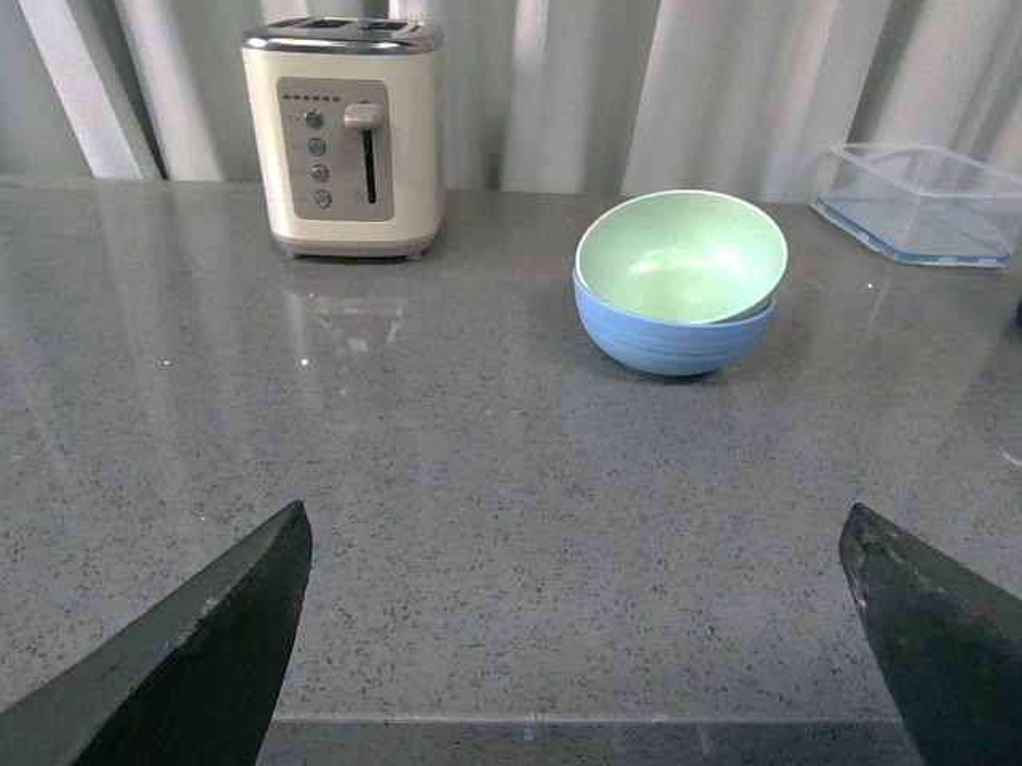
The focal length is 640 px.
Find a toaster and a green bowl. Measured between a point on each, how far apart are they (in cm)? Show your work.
Toaster: pixel (342, 88), depth ≈ 47.8 cm
Green bowl: pixel (673, 256), depth ≈ 46.0 cm
Gap across the image ≈ 27.7 cm
Depth gap = 47.8 − 46.0 = 1.8 cm
Total distance = √(gap across the image² + depth gap²) = √(27.7² + 1.8²) = 27.8 cm
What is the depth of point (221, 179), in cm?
77.6
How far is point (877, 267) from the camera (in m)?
0.63
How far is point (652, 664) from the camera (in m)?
0.25
